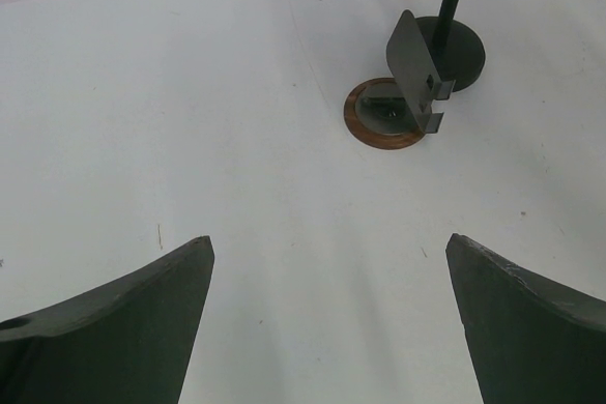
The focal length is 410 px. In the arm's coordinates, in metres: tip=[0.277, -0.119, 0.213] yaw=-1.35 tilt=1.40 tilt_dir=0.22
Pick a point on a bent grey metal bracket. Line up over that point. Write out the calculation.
Bent grey metal bracket: pixel (410, 63)
Spot straight below the gripper: (335, 332)
Gap right in the picture ≈ 0.070 m
Gap up in the picture ≈ 0.216 m
Picture right, in the arm's axes = (cos(yaw), sin(yaw)) = (cos(-1.35), sin(-1.35)) = (0.219, -0.976)
Picture up, in the arm's axes = (-sin(yaw), cos(yaw)) = (0.976, 0.219)
Move = gap right × picture right + gap up × picture up = 0.070 × (0.219, -0.976) + 0.216 × (0.976, 0.219) = (0.226, -0.021) m
Target = tip + move = (0.277, -0.119) + (0.226, -0.021) = (0.503, -0.140) m
Length of the move = √(0.226² + (-0.021)²) = 0.227 m
Already lined up (within 0.02 m)? 0.227 ≥ 0.02, so no
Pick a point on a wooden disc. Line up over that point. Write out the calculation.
Wooden disc: pixel (390, 142)
Spot straight below the gripper: (335, 332)
Gap right in the picture ≈ 0.057 m
Gap up in the picture ≈ 0.183 m
Picture right, in the arm's axes = (cos(yaw), sin(yaw)) = (cos(-1.35), sin(-1.35)) = (0.219, -0.976)
Picture up, in the arm's axes = (-sin(yaw), cos(yaw)) = (0.976, 0.219)
Move = gap right × picture right + gap up × picture up = 0.057 × (0.219, -0.976) + 0.183 × (0.976, 0.219) = (0.191, -0.016) m
Target = tip + move = (0.277, -0.119) + (0.191, -0.016) = (0.468, -0.135) m
Length of the move = √(0.191² + (-0.016)²) = 0.192 m
Already lined up (within 0.02 m)? 0.192 ≥ 0.02, so no
